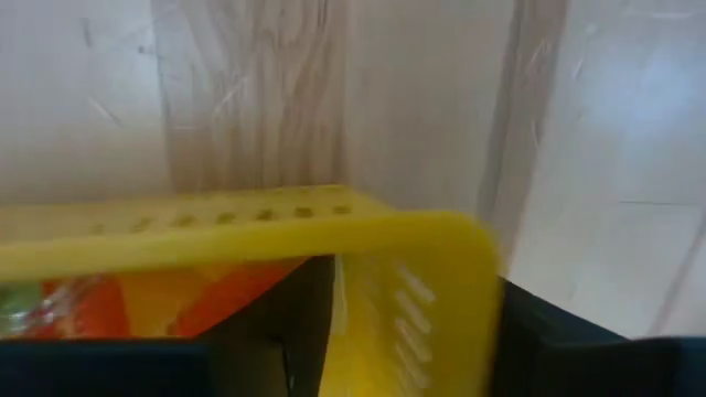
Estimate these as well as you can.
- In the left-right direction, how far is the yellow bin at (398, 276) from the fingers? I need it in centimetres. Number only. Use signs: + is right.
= +0.1
